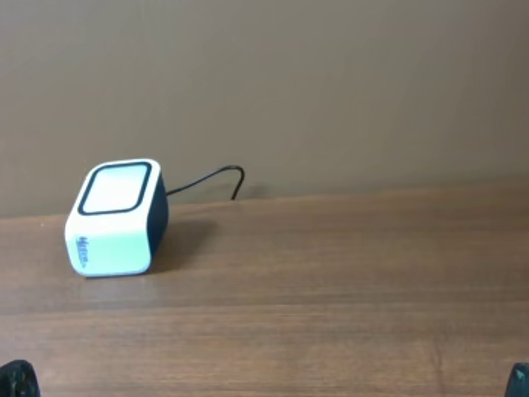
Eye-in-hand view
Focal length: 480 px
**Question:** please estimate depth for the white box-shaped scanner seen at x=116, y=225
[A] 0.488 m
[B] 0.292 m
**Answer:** A

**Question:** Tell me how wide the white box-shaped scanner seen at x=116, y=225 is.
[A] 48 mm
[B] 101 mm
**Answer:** B

